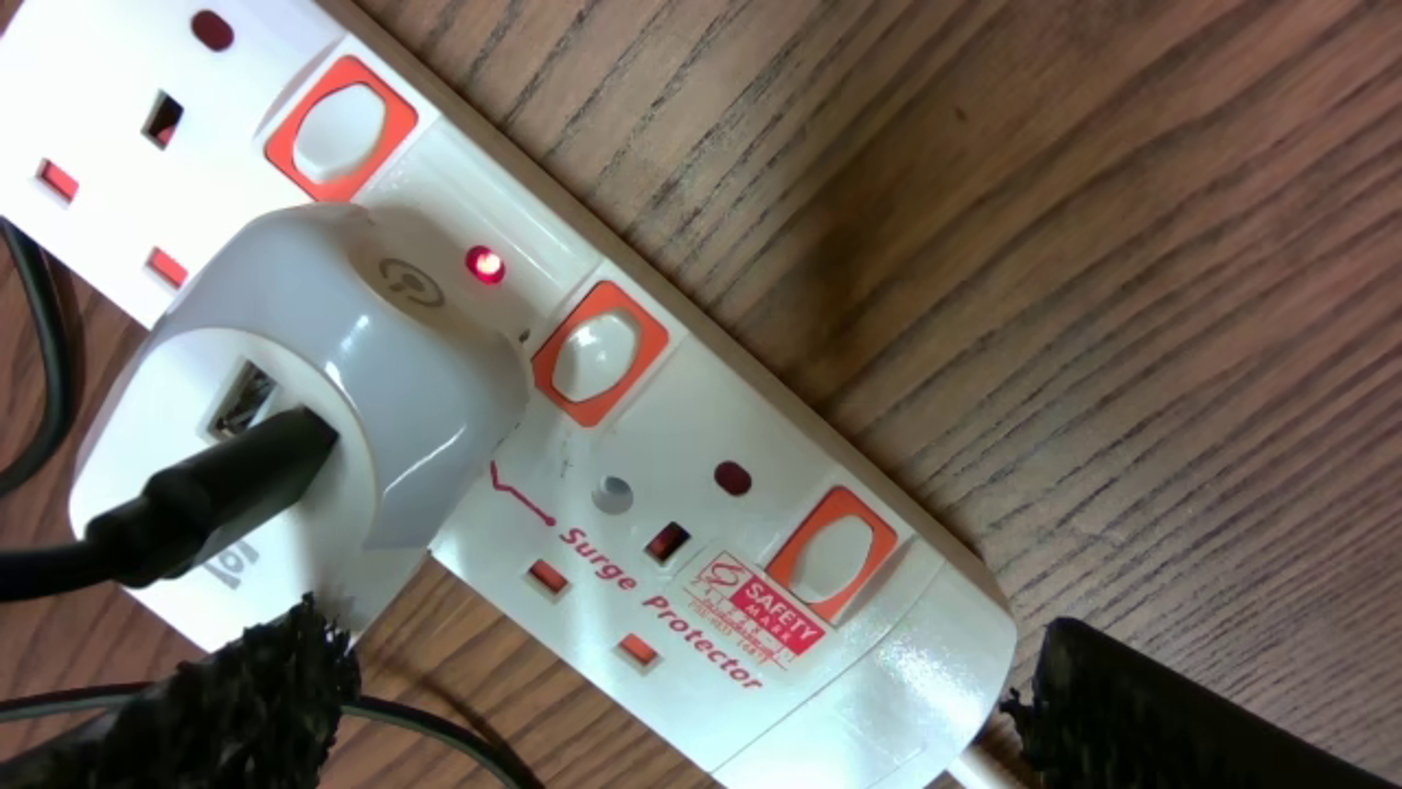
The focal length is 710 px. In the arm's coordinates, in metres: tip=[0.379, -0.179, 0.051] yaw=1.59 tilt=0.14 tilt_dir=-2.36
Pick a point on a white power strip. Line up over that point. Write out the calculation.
White power strip: at (688, 538)
Where the gripper would land: (712, 535)
Error right in the picture: about -0.004 m
Error up in the picture: about -0.001 m
Picture right, in the arm's axes = (cos(yaw), sin(yaw)) = (cos(1.59), sin(1.59)) = (-0.019, 1.000)
Picture up, in the arm's axes = (-sin(yaw), cos(yaw)) = (-1.000, -0.019)
Move = error right * picture right + error up * picture up = -0.004 * (-0.019, 1.000) + (-0.001) * (-1.000, -0.019) = (0.001, -0.004) m
New position = tip + move = (0.379, -0.179) + (0.001, -0.004) = (0.380, -0.183) m
Distance to move = sqrt(0.001^2 + (-0.004)^2) = 0.004 m
Lined up to begin with (within 0.02 m)? 0.004 < 0.02, so yes
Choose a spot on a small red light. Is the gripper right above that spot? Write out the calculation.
Small red light: at (485, 261)
Where the gripper would land: (712, 535)
Error right in the picture: about -0.038 m
Error up in the picture: about 0.047 m
Picture right, in the arm's axes = (cos(yaw), sin(yaw)) = (cos(1.59), sin(1.59)) = (-0.019, 1.000)
Picture up, in the arm's axes = (-sin(yaw), cos(yaw)) = (-1.000, -0.019)
Move = error right * picture right + error up * picture up = -0.038 * (-0.019, 1.000) + 0.047 * (-1.000, -0.019) = (-0.046, -0.039) m
New position = tip + move = (0.379, -0.179) + (-0.046, -0.039) = (0.333, -0.218) m
Distance to move = sqrt((-0.046)^2 + (-0.039)^2) = 0.060 m
Lined up (within 0.02 m)? 0.060 >= 0.02, so no
